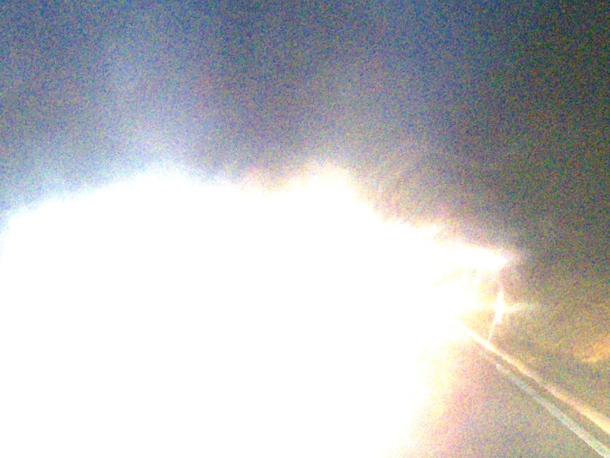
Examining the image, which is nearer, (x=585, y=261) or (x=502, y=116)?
(x=585, y=261)

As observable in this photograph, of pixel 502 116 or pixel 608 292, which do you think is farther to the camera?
pixel 502 116

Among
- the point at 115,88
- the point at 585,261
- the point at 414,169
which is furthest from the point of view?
the point at 115,88

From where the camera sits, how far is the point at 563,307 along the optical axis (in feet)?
105

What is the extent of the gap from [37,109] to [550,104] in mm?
31135

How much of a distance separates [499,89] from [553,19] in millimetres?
15867

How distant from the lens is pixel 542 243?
5329 centimetres

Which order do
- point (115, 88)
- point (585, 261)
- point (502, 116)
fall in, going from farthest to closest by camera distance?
point (115, 88) → point (502, 116) → point (585, 261)

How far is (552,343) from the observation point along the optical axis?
84.4 ft

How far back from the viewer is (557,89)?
3590 cm

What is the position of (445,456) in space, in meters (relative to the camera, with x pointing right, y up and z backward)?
(1.19, -1.85, -10.04)

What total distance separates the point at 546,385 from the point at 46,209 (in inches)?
1769

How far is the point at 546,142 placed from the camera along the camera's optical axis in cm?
4217

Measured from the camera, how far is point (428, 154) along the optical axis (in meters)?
56.4

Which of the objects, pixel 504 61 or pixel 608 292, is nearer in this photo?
pixel 608 292

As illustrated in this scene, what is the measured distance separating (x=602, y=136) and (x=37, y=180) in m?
32.7

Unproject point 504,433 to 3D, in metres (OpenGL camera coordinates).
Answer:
(1.95, -1.91, -11.51)

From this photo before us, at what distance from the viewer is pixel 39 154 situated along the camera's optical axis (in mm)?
59409

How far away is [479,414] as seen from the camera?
1312cm

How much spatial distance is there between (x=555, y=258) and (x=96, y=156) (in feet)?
75.2

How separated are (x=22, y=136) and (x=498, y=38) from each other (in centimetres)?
2345

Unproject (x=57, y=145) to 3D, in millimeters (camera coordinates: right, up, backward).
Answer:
(-11887, 3787, -59517)

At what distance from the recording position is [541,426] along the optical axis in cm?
1211
